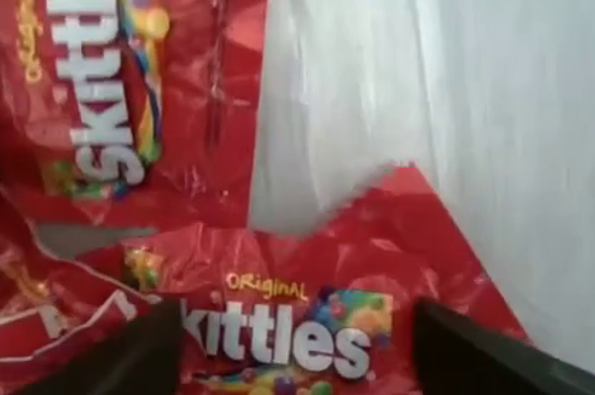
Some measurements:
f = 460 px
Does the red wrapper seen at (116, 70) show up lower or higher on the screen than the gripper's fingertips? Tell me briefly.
The red wrapper seen at (116, 70) is higher in the photo.
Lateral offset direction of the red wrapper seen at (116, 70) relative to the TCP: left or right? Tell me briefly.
The red wrapper seen at (116, 70)? left.
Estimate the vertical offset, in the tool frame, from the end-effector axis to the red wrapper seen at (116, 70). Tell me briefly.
Target offset 2 inches up.
